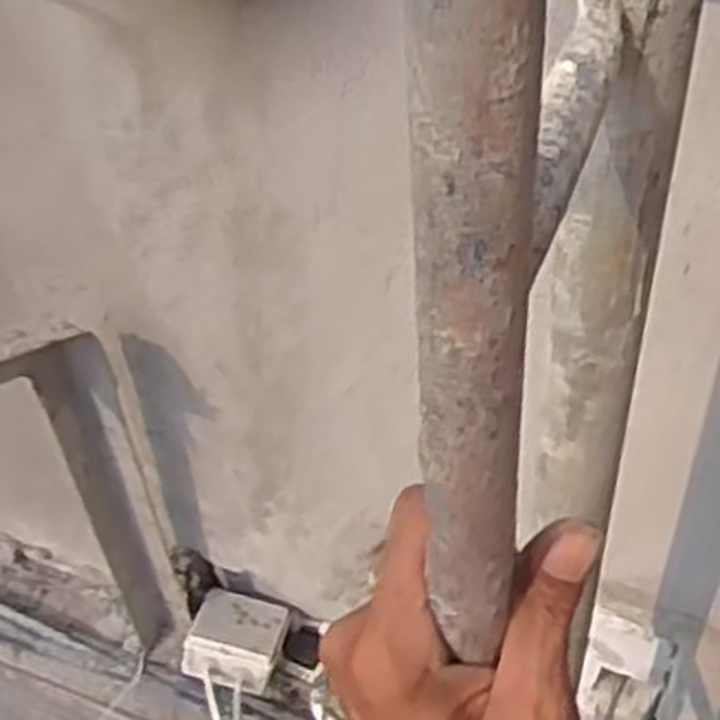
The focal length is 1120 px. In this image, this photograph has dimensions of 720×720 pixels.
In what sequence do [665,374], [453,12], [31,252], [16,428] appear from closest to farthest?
[453,12], [665,374], [31,252], [16,428]

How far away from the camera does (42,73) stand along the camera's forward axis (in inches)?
34.45

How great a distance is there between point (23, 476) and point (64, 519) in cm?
9.0

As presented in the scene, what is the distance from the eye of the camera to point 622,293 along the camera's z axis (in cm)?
45.9

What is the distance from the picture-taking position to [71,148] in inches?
36.00

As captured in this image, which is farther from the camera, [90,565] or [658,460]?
[90,565]

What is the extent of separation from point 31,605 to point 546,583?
141.5 centimetres

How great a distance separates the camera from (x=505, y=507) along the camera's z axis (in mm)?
306

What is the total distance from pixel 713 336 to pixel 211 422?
562 mm

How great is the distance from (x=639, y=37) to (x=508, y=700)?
21.8 cm

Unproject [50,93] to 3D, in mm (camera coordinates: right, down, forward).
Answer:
(-244, -209, 888)

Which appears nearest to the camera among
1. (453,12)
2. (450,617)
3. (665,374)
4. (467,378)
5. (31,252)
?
(453,12)

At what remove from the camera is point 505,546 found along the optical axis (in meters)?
0.32

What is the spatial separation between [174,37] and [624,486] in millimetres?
484

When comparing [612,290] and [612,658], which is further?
[612,658]

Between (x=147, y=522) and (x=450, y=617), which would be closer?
(x=450, y=617)

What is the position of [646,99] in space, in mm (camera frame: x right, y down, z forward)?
(99, -90, 388)

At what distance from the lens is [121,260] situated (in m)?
0.99

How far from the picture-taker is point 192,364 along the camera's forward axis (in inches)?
42.62

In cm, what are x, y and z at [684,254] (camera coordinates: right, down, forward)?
(20.3, -6.6, 70.2)

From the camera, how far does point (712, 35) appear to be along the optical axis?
1.968ft

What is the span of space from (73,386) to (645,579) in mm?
548

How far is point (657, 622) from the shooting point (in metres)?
1.02
